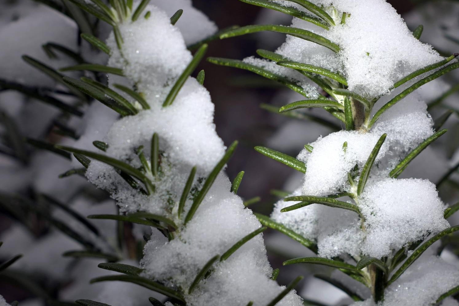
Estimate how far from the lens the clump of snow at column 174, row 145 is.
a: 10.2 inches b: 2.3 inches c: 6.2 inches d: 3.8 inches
d: 3.8 inches
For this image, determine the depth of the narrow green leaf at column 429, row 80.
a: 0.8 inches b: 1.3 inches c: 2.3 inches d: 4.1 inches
d: 4.1 inches
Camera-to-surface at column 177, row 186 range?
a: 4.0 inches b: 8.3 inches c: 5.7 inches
a: 4.0 inches
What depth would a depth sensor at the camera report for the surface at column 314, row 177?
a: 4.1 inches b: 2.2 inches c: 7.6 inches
a: 4.1 inches
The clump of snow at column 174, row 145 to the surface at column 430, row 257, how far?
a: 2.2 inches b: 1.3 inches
a: 2.2 inches
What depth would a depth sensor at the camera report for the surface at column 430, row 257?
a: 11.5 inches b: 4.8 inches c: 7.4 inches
b: 4.8 inches
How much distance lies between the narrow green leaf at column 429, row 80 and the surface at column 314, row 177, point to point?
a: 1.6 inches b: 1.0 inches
b: 1.0 inches
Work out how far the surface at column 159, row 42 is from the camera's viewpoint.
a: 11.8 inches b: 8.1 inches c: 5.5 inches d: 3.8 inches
d: 3.8 inches
